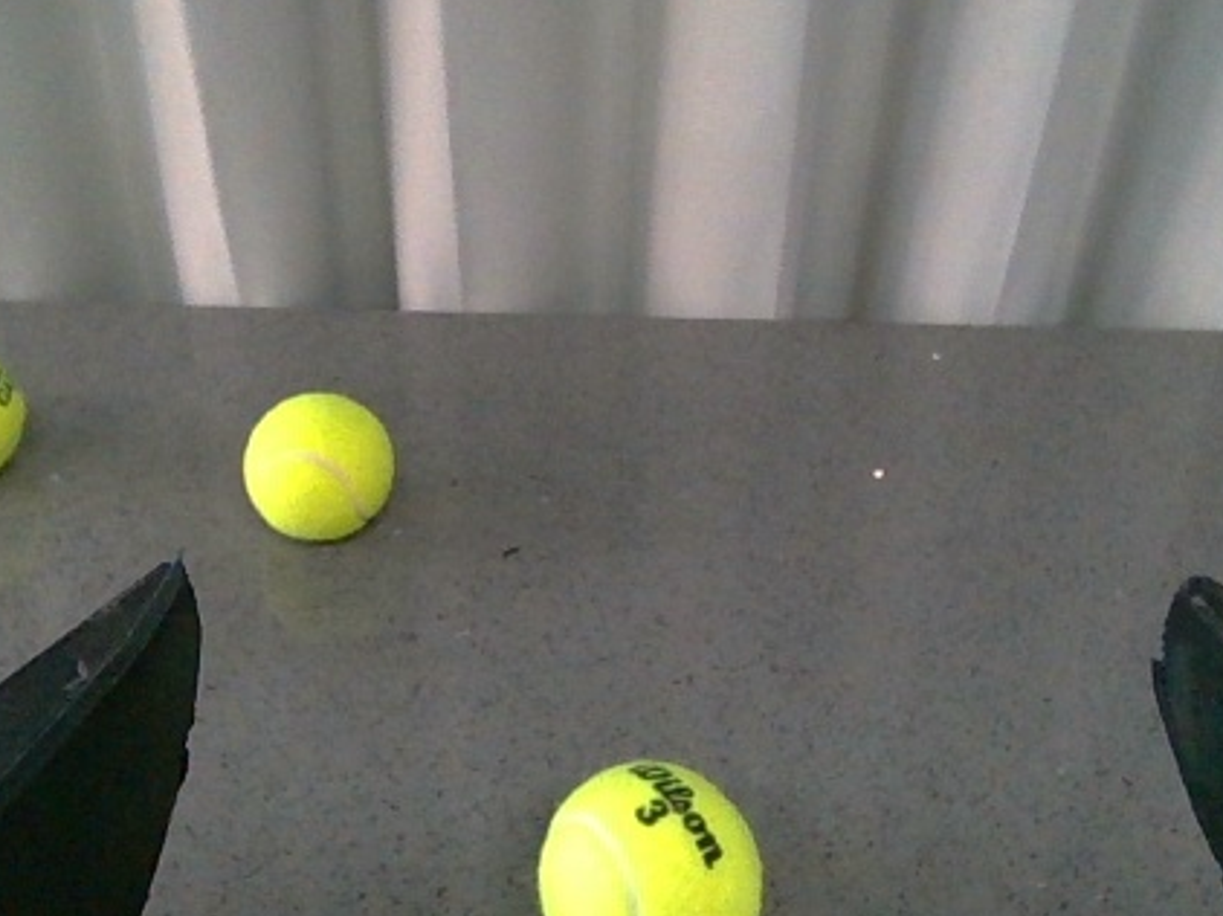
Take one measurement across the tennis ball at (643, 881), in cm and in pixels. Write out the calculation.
Real size ≈ 6.5 cm
Opposite edges: (540, 881), (760, 881)
Apparent size = 760 − 540 = 220 px
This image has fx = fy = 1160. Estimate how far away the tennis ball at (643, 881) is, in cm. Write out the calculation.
Depth = focal length × real size / apparent size = 1160 × 6.5 / 220 = 34.3 cm
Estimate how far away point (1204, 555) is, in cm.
53.7
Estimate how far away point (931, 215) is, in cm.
71.0
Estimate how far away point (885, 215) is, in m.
0.730
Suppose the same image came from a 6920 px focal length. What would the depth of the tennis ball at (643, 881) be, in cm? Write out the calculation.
Depth = focal length × real size / apparent size = 6920 × 6.5 / 220 = 204.5 cm
